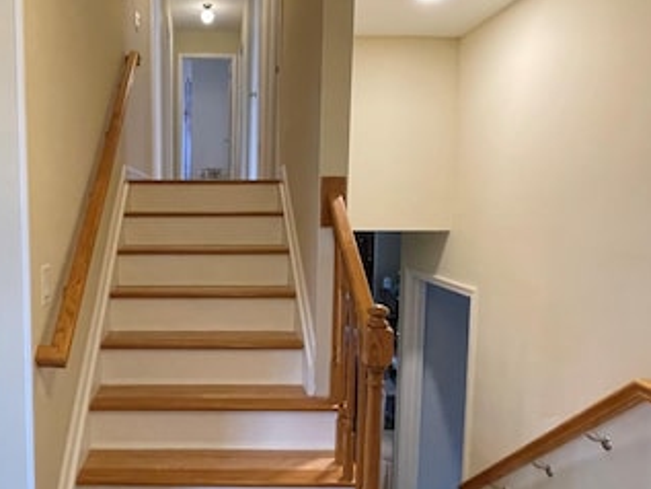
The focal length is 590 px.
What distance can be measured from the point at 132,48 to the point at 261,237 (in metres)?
1.48

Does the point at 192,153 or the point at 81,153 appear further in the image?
the point at 192,153

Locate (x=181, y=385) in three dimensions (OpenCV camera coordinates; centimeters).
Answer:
(-60, 58, 236)

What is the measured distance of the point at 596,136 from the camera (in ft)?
8.64

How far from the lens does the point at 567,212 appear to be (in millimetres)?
2843

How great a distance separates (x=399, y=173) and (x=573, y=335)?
1506 millimetres

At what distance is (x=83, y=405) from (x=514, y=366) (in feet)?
7.42

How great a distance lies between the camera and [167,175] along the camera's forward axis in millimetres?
5559

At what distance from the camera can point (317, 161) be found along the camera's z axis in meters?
2.46

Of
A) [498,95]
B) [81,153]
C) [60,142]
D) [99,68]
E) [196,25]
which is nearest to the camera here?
[60,142]

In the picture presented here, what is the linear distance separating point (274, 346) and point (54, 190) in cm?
115

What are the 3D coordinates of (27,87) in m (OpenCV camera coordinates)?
(-0.77, -0.41, 1.40)

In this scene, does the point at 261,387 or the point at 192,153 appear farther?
the point at 192,153

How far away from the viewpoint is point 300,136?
292 centimetres

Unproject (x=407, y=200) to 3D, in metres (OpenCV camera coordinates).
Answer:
(0.48, -0.28, 3.95)

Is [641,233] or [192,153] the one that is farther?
[192,153]

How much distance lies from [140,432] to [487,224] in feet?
7.56

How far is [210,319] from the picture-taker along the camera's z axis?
2634 millimetres

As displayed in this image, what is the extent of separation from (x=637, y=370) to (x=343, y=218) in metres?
1.18

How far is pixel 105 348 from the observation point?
7.49 ft

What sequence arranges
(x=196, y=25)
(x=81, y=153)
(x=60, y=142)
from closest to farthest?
(x=60, y=142), (x=81, y=153), (x=196, y=25)

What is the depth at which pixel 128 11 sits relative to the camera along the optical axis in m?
3.29

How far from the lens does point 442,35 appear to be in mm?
3845
